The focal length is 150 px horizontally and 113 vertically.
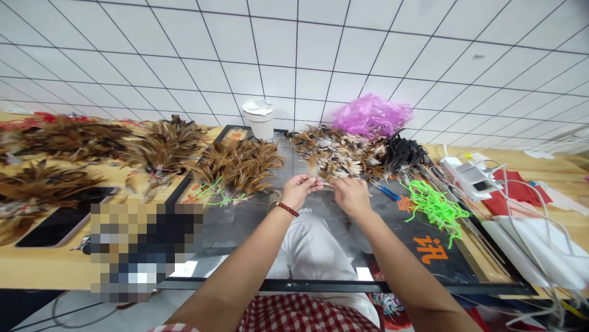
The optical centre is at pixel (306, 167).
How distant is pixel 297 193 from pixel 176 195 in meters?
0.31

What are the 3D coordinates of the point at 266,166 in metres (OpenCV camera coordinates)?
(-0.117, -0.005, 0.423)

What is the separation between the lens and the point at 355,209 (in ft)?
1.02

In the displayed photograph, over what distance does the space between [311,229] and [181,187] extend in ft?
1.28

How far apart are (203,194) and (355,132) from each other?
19.25 inches

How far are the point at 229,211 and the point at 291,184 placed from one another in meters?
0.99

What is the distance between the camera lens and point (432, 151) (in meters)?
0.62

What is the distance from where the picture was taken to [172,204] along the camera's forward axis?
1.172 feet

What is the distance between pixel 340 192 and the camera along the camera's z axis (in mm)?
335

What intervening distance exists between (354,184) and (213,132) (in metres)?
0.56

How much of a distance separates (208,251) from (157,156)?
0.35 m

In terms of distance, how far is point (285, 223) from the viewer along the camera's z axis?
308mm

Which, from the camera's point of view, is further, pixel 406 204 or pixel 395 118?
pixel 395 118

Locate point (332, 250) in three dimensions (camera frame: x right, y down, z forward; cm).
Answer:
(7.1, 30.8, 40.8)

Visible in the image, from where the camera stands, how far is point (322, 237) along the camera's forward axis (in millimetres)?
422

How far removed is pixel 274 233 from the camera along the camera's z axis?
288 mm

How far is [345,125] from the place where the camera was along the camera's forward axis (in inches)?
17.91

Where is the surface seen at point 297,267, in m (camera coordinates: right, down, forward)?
(-0.025, 0.368, 0.404)

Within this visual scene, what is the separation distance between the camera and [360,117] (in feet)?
1.29
